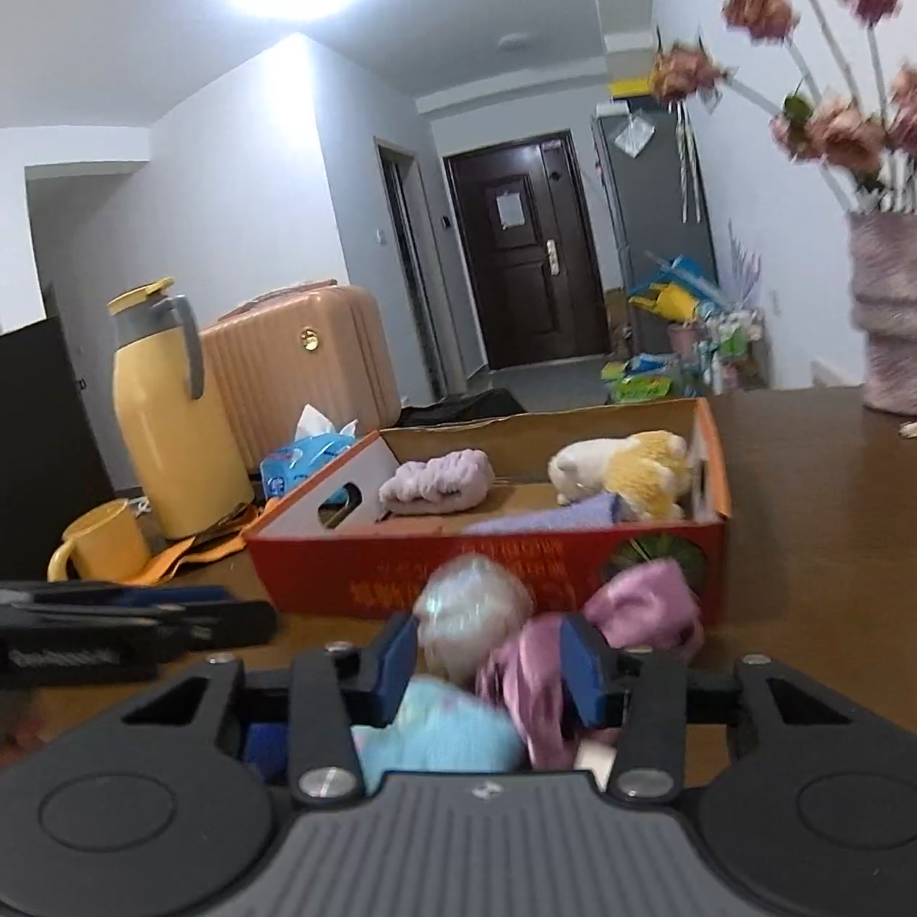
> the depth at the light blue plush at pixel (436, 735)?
Estimated at 21.2 cm.
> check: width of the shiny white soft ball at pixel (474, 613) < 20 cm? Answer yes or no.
yes
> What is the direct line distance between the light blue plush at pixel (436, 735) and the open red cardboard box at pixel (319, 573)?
It's about 17.9 cm.
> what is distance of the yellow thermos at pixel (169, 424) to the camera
About 54.5 cm.
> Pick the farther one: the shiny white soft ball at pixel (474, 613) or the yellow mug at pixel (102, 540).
My answer is the yellow mug.
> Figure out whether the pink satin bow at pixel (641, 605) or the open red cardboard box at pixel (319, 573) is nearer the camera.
The pink satin bow, it seems.
